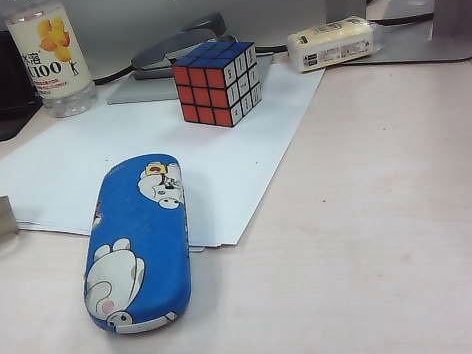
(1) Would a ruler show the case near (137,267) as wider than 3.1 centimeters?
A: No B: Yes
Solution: B
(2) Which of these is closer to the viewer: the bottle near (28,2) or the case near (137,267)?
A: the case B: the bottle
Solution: A
